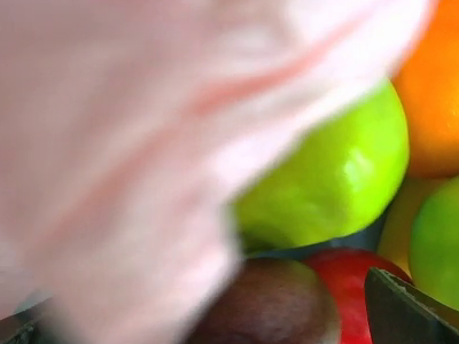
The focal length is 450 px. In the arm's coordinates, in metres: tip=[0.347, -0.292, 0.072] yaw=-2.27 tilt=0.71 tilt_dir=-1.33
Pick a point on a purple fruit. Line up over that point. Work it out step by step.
Purple fruit: pixel (258, 337)
Where the gripper would land: (238, 281)
Offset right in the picture ≈ -0.002 m
Offset up in the picture ≈ -0.011 m
Picture right, in the arm's axes = (cos(yaw), sin(yaw)) = (cos(-2.27), sin(-2.27)) = (-0.644, -0.765)
Picture up, in the arm's axes = (-sin(yaw), cos(yaw)) = (0.765, -0.644)
Move = offset right × picture right + offset up × picture up = -0.002 × (-0.644, -0.765) + (-0.011) × (0.765, -0.644) = (-0.007, 0.009) m
New position = tip + move = (0.347, -0.292) + (-0.007, 0.009) = (0.340, -0.283) m
Distance to move = √((-0.007)² + 0.009²) = 0.011 m
Lined up before moving (within 0.02 m)? 0.011 < 0.02, so yes
